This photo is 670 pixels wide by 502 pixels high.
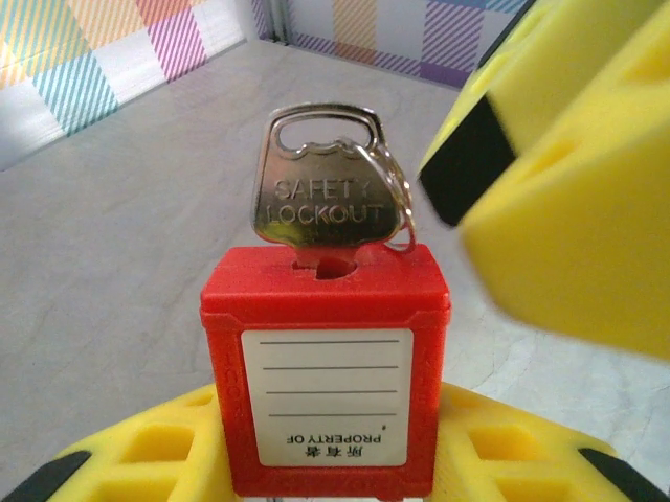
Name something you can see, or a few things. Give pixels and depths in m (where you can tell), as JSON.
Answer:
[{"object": "thin wire ring", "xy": [398, 200]}, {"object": "small pale metal key", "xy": [320, 200], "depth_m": 0.067}, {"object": "small red square padlock", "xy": [325, 366], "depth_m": 0.063}]

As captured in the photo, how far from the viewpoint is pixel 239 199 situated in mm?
442

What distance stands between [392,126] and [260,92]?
0.694 feet

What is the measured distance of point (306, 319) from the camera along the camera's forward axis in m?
0.061

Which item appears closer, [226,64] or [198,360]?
[198,360]

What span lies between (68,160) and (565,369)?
1.908 feet

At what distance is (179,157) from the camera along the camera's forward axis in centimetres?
50.2

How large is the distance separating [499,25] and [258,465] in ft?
2.118

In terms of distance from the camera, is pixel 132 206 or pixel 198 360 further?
pixel 132 206

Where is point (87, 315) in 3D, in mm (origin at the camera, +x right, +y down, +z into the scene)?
(-209, 55, 353)

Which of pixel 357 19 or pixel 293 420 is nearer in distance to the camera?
pixel 293 420

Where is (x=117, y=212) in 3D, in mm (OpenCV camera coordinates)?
(-228, -43, 441)

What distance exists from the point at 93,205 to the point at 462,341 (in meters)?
0.406

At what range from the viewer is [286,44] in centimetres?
77.5

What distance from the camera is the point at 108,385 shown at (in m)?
0.308

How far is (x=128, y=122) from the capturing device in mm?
567

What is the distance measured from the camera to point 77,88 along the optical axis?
548mm

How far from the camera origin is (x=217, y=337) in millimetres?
62
